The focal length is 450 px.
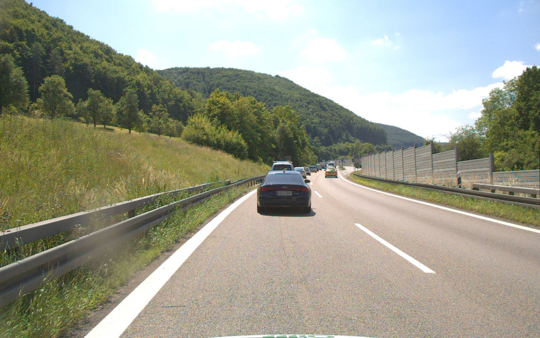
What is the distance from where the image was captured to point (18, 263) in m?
4.09

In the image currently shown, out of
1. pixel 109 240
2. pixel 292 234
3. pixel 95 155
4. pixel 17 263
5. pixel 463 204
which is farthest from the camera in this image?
pixel 463 204

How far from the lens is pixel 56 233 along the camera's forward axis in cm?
516

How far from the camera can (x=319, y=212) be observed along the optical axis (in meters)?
15.7

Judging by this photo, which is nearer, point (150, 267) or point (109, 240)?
point (109, 240)

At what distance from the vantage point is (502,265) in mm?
7366

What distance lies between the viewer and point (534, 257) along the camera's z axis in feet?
26.3

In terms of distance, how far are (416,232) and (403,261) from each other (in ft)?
12.2

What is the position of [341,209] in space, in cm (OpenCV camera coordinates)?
(246, 154, 1682)

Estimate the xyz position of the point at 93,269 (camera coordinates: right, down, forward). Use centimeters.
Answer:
(-229, 124, 573)

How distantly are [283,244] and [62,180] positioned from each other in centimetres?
685

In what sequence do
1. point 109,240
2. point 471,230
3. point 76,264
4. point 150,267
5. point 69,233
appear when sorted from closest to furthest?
1. point 76,264
2. point 69,233
3. point 109,240
4. point 150,267
5. point 471,230

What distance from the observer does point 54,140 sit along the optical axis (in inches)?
704

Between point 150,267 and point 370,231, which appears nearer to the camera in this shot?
point 150,267

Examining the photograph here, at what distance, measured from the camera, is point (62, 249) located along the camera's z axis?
4771mm

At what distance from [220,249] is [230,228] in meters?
3.01

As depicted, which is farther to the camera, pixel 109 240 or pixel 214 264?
pixel 214 264

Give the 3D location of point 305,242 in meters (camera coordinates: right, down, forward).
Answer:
(0.65, 1.50, 9.40)

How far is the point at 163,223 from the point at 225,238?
4.43 feet

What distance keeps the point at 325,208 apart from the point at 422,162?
16103 mm

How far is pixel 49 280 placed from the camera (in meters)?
4.39

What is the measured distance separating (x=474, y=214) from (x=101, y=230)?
1268cm

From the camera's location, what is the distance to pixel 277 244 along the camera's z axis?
30.2 feet
